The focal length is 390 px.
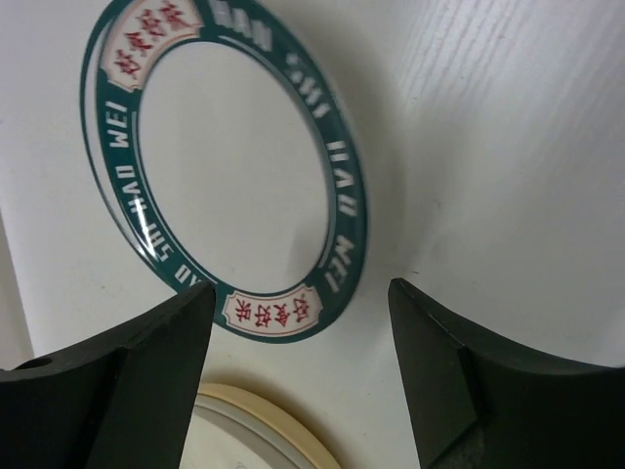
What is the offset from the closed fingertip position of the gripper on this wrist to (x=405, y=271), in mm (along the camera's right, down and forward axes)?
(50, -2, 43)

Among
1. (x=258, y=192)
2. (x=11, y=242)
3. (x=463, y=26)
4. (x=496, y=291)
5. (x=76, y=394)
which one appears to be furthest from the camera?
(x=11, y=242)

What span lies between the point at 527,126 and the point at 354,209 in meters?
0.081

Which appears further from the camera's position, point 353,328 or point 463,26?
point 353,328

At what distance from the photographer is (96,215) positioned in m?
0.316

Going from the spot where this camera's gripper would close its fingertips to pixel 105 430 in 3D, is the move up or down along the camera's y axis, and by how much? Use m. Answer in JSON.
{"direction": "down", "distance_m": 0.018}

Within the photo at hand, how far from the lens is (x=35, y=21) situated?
260 mm

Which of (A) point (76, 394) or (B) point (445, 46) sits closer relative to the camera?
(A) point (76, 394)

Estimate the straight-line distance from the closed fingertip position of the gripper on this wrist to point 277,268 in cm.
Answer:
8.0

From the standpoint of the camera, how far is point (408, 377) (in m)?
0.120

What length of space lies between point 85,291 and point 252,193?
0.268m

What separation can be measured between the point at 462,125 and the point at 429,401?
0.107 meters

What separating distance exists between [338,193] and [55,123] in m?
0.247

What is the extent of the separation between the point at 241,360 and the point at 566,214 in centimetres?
23.4

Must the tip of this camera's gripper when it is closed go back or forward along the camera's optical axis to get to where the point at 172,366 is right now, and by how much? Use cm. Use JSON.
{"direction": "back", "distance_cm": 4.3}

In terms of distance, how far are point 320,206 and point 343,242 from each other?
0.072ft

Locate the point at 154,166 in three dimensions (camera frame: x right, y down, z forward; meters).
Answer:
(-0.104, -0.046, 0.250)

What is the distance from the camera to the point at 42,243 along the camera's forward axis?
1.284 ft

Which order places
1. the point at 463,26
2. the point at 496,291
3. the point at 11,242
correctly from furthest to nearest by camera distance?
the point at 11,242 → the point at 496,291 → the point at 463,26

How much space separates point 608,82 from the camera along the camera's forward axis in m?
0.126

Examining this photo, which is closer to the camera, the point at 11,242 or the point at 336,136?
the point at 336,136

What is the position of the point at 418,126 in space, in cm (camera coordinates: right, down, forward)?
(4.4, -4.7, 16.2)

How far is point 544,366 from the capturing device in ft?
0.210

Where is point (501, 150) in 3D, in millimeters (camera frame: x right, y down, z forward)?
(73, -34, 150)

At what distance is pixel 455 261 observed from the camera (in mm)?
177

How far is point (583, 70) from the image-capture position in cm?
12.8

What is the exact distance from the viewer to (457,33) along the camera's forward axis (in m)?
0.142
